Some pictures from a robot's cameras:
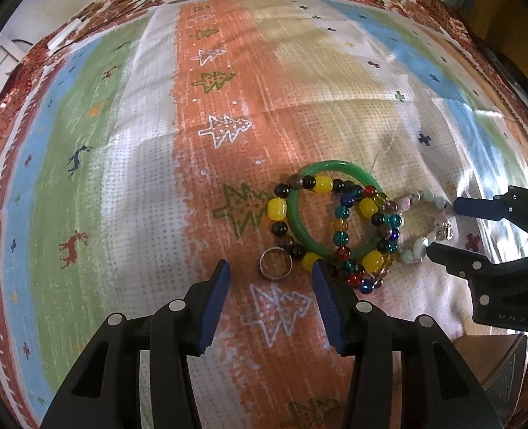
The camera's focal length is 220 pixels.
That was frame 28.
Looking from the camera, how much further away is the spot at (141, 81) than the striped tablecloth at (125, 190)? My estimate is 1.8 in.
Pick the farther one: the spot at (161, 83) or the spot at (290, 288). Farther: the spot at (161, 83)
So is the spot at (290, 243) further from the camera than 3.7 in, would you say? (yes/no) Yes
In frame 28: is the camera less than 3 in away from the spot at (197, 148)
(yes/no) No
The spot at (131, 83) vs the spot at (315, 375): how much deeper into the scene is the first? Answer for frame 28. 3.2 in behind.
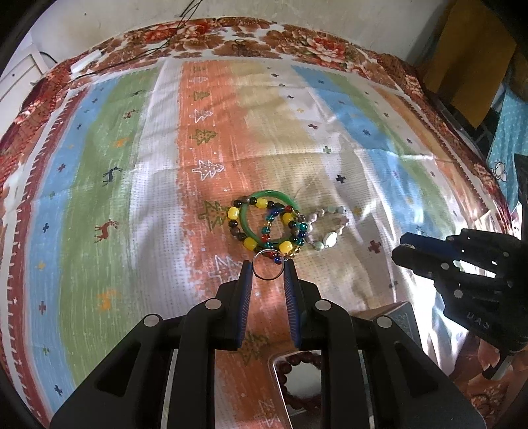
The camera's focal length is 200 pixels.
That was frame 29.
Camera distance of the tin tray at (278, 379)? 6.0 in.
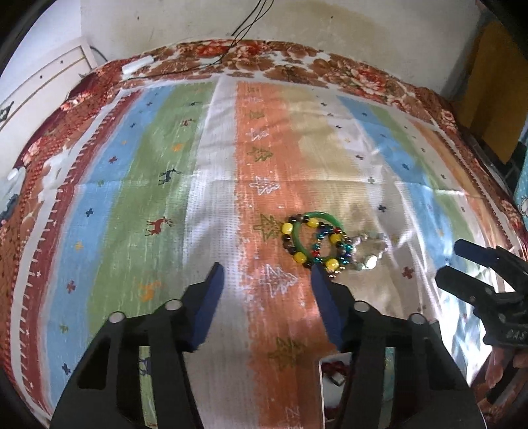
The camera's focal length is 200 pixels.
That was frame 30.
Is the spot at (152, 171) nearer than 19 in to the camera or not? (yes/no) Yes
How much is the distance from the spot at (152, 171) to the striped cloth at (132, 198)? ~2.2 in
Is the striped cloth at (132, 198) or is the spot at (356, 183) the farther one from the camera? The more distant is the spot at (356, 183).
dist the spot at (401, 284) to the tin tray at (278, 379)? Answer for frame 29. approx 7.7 in
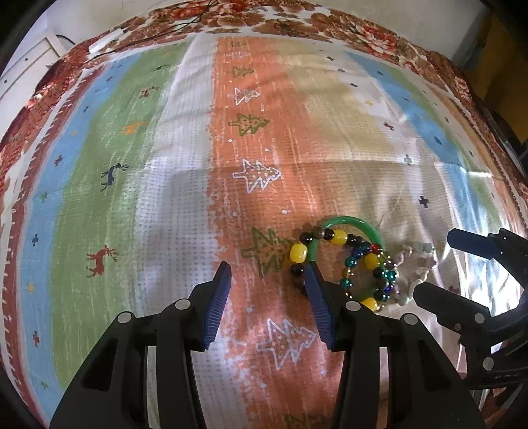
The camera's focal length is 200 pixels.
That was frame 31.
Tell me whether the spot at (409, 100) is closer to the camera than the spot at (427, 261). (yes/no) No
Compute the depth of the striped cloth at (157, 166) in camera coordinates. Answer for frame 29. It's about 9.6 in away.
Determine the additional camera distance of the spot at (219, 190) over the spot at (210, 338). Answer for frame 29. Roughly 7.3 in farther from the camera.
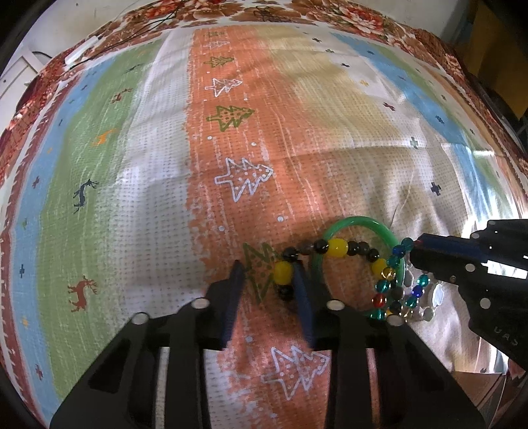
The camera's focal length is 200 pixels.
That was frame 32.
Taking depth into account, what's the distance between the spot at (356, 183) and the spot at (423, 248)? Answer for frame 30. It comes to 6.5 in.
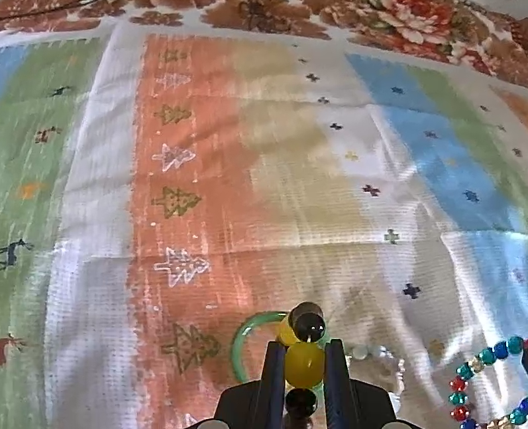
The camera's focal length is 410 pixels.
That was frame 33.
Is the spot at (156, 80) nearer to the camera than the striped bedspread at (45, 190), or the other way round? Should be the striped bedspread at (45, 190).
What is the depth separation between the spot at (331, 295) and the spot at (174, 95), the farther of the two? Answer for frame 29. Estimated 4.5 in.
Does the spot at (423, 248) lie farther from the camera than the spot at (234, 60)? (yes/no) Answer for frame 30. No
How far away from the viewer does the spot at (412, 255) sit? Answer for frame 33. It's 14.1 in away.
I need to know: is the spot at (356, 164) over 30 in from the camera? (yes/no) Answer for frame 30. No
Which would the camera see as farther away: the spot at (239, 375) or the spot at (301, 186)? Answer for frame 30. The spot at (301, 186).
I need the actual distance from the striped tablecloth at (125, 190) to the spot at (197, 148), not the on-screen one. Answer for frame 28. Looks like 2.5 in.
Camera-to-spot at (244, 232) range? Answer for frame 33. Around 13.7 in.
